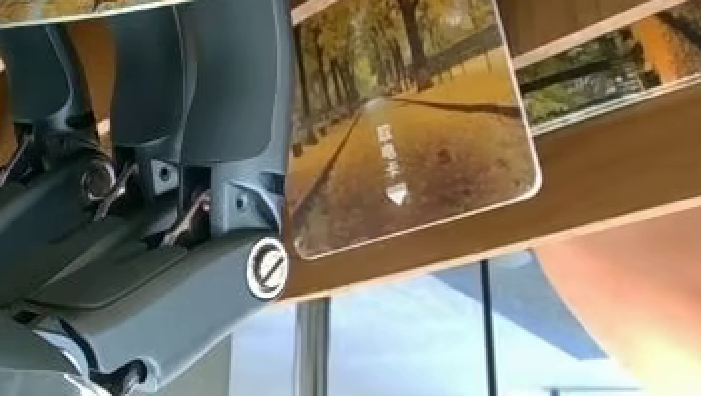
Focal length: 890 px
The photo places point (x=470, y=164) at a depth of 14 cm.
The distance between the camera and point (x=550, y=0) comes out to 14 cm.
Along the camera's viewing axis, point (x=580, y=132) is 15 cm out.
